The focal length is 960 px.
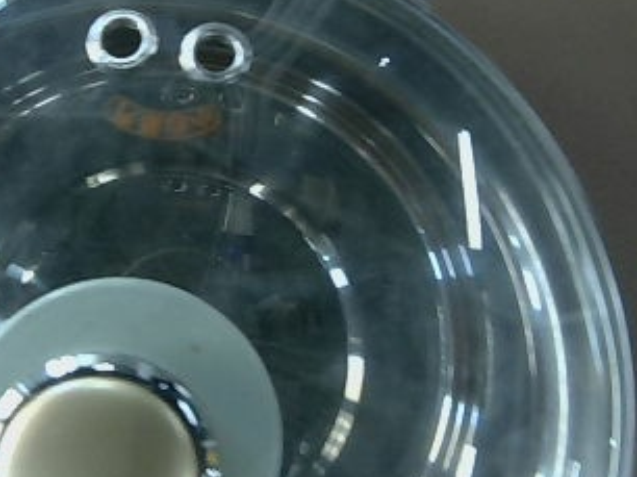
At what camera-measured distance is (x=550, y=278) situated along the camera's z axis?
0.235 metres

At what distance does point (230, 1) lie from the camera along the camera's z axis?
0.228m

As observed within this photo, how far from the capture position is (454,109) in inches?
9.19

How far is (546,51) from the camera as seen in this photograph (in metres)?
0.366

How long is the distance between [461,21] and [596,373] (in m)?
0.172

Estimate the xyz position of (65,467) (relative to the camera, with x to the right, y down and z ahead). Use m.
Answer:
(-0.042, 0.038, 0.160)

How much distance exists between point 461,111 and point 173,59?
0.071m

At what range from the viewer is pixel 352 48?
0.233m

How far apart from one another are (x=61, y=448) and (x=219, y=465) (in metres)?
0.028

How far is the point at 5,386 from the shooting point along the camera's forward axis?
0.163 m

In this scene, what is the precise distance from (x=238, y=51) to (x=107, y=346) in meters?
0.098

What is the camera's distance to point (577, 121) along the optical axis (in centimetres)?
36.7

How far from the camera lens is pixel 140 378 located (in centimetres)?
16.4

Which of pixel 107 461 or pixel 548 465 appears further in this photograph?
pixel 548 465

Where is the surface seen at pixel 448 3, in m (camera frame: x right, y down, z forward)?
(0.048, -0.088, 0.363)

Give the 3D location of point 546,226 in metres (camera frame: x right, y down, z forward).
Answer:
(0.053, -0.003, 0.233)

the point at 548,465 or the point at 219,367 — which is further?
the point at 548,465

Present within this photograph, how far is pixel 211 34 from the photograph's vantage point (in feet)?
0.764

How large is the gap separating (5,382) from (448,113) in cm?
12.4

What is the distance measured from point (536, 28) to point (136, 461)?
10.23 inches
